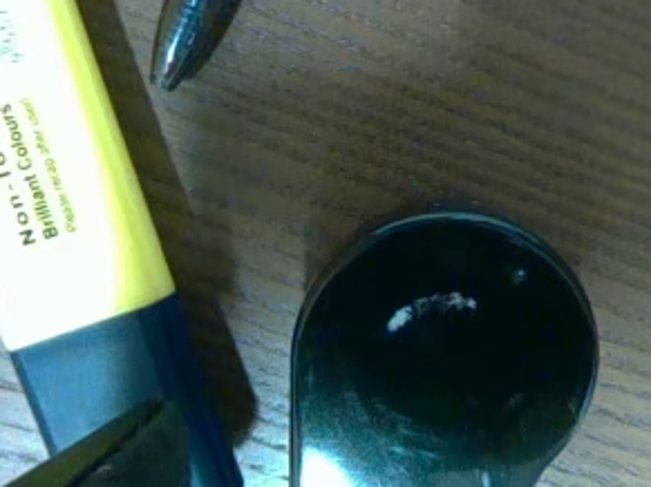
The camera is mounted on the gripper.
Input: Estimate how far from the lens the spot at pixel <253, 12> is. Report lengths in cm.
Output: 11.8 cm.
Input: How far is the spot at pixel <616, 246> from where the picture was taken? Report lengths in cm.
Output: 11.9 cm.
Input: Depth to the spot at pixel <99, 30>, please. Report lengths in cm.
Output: 12.0 cm.
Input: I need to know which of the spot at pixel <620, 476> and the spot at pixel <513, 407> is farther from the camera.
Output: The spot at pixel <620, 476>.
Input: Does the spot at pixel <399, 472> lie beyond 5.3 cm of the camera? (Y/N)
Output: Y.
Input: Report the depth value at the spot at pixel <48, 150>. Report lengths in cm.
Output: 11.0 cm.
